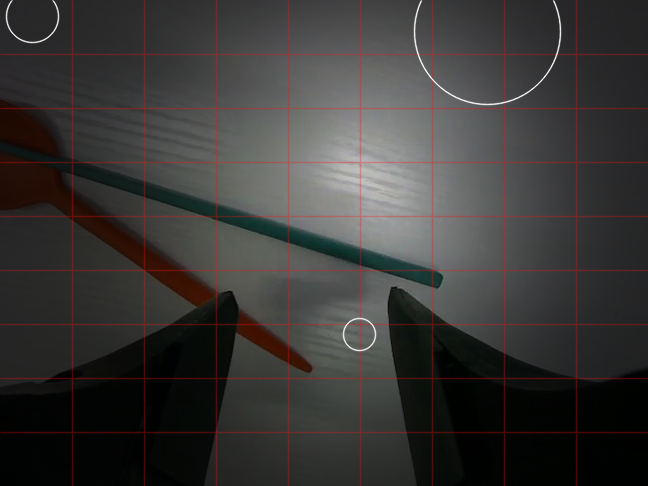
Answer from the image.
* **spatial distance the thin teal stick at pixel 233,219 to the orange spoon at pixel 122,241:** 4.8 cm.
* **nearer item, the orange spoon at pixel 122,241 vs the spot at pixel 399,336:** The spot at pixel 399,336.
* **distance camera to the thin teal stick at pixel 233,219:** 17.7 cm.
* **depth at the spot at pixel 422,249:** 18.9 cm.
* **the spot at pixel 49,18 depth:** 15.8 cm.
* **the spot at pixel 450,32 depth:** 17.3 cm.
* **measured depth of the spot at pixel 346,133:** 17.7 cm.
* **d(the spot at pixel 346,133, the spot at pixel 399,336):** 9.5 cm.
